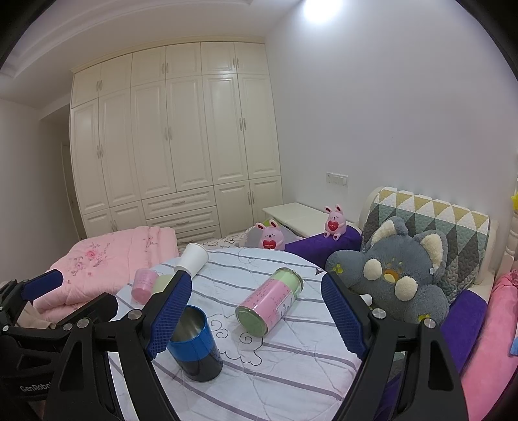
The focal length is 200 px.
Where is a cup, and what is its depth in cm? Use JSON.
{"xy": [195, 256], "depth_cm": 48.0}
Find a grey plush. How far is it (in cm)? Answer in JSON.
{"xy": [401, 253], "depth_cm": 60.0}
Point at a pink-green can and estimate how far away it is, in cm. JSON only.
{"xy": [268, 303], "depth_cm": 29.4}
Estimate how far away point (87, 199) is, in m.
1.565
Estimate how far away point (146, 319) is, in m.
0.069
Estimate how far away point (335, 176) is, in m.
1.392
